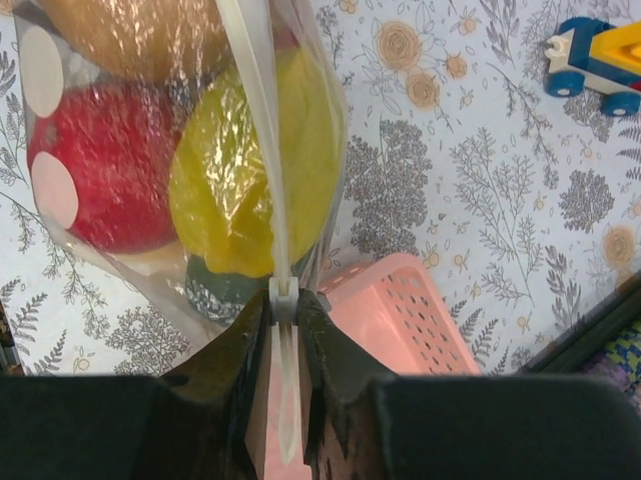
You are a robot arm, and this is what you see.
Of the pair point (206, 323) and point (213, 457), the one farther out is point (206, 323).
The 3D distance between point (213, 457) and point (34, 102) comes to 153 millimeters.
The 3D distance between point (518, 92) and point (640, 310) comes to 222 millimeters.
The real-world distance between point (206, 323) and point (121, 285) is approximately 162 millimeters.
